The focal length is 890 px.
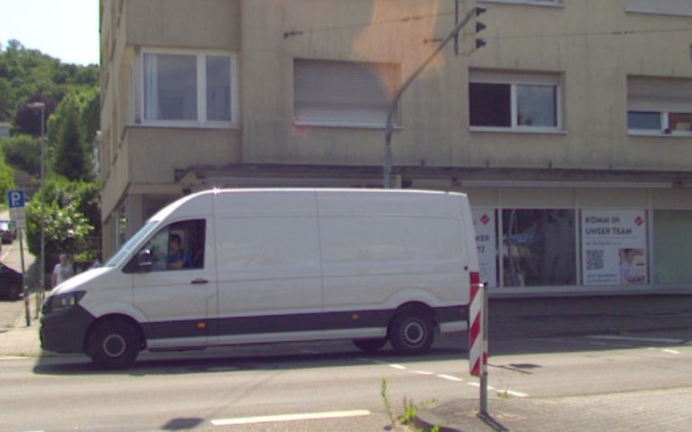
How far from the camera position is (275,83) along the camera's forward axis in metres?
19.5

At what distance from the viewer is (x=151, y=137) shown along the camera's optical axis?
19.2 meters

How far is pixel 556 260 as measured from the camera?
26.9 m

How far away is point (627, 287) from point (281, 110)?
30.1 ft

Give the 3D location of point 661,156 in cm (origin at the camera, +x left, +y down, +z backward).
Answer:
(-769, -140, -2239)

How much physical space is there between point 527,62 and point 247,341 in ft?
38.5

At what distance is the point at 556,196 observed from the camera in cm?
2103

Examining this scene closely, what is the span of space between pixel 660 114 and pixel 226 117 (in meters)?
10.8

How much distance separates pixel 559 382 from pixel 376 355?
14.2 feet

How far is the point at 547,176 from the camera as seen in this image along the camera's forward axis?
19754 mm

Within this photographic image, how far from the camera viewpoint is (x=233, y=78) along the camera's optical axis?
790 inches

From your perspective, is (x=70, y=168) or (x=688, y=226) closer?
(x=688, y=226)

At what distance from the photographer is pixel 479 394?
9222 millimetres

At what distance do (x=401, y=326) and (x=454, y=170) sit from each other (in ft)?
21.0

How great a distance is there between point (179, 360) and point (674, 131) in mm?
15366

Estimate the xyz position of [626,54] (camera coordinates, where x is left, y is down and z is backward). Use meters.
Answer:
(-6.81, -3.80, -22.33)

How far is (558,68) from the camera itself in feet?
71.3

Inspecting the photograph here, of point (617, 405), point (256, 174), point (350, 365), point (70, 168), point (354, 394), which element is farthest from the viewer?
point (70, 168)

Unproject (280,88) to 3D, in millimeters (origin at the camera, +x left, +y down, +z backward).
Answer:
(1430, -2693, -19564)

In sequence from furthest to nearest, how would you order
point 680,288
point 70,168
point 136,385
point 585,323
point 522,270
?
point 70,168 > point 680,288 > point 585,323 > point 522,270 > point 136,385

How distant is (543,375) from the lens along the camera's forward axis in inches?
426

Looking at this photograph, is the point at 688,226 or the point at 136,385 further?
the point at 688,226
